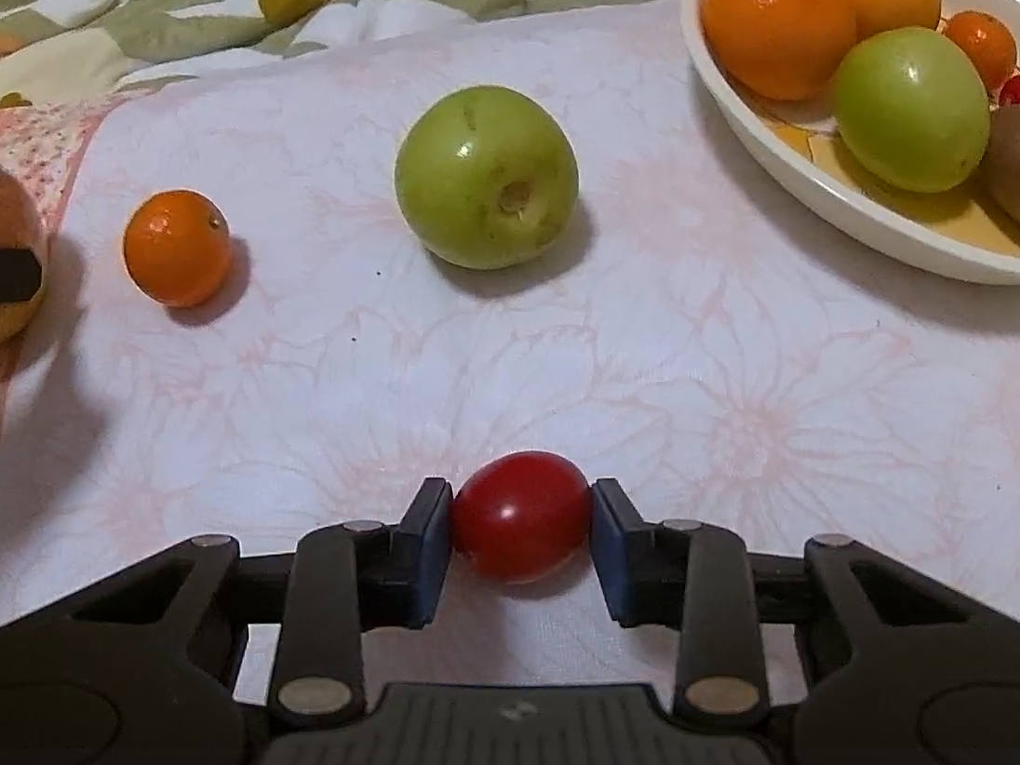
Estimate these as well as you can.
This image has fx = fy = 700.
Which is narrower in reality: the green apple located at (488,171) or the red tomato located at (518,516)?
[a] the green apple
[b] the red tomato
Answer:
[b] the red tomato
From the viewpoint of the camera, is the bowl located at (932,234) to the right or left of the green apple?
[a] left
[b] right
Answer:
[b] right
Hey, how would you shift the red tomato located at (518,516) so it ends up where the green apple located at (488,171) is? Use the camera's left/right, up/down and forward/back.
[a] 1 centimeter left, then 8 centimeters up, then 5 centimeters forward
[b] 1 centimeter left, then 8 centimeters down, then 5 centimeters forward
Answer:
[a] 1 centimeter left, then 8 centimeters up, then 5 centimeters forward
Vertically in the image, from the red tomato located at (518,516) to the bowl located at (932,234): up or down?
[a] up
[b] down
Answer:
[a] up
